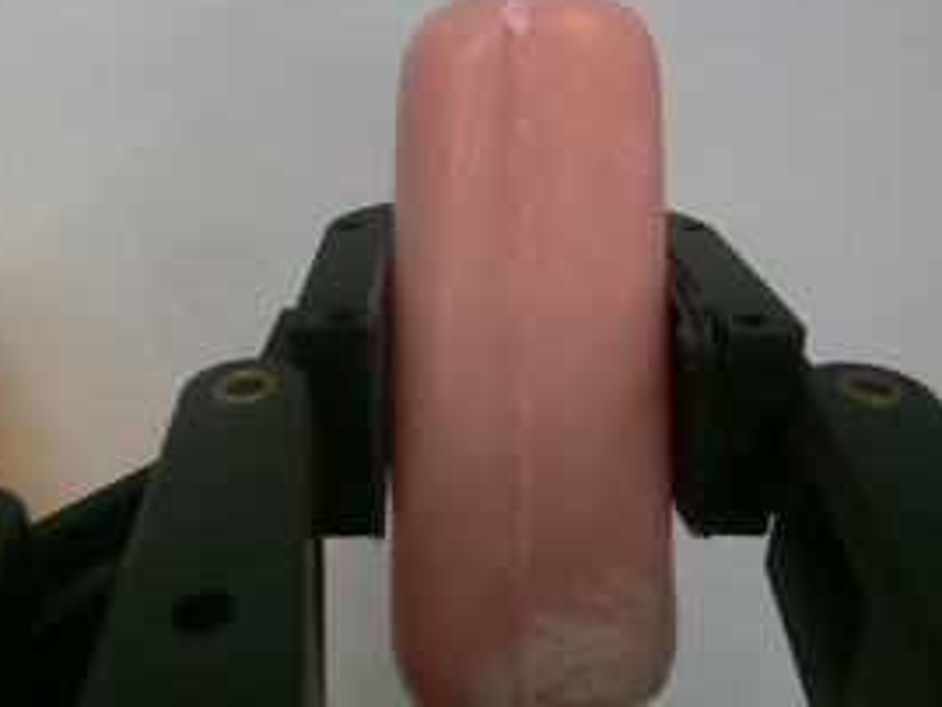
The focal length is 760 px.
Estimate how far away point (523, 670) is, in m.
0.08
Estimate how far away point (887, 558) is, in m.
0.06
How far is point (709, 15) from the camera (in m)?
0.24
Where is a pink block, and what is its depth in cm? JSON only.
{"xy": [534, 617], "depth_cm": 7.7}
